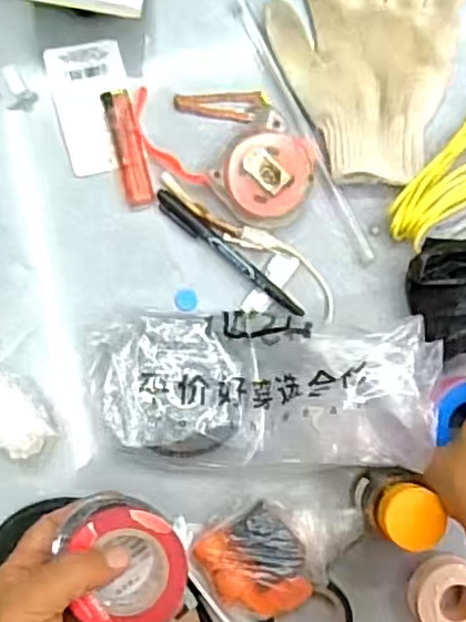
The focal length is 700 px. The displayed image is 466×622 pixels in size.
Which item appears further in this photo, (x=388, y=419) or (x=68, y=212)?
(x=68, y=212)

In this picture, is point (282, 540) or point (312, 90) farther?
point (312, 90)

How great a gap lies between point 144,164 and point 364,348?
214 millimetres

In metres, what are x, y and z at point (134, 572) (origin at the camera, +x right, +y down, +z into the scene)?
(-0.056, 0.150, 0.387)

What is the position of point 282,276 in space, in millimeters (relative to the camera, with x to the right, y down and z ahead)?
(38, -25, 550)

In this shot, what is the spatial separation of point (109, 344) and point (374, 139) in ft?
0.84

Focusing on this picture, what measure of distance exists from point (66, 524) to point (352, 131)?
1.174ft

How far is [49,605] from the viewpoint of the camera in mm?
317

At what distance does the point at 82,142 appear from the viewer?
541 mm

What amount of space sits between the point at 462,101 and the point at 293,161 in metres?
0.15

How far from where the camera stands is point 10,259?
540mm

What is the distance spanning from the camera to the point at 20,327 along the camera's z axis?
0.54 metres

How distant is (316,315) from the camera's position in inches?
21.51

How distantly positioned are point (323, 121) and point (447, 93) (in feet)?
0.34

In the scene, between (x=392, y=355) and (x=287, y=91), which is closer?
(x=392, y=355)

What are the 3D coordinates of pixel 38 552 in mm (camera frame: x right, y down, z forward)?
(-107, 134, 374)

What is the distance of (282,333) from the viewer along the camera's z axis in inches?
20.32

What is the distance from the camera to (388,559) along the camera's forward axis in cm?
55.4

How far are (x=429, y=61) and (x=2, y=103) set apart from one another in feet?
1.06

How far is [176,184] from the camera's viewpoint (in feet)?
1.78

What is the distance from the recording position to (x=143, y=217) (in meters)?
0.55
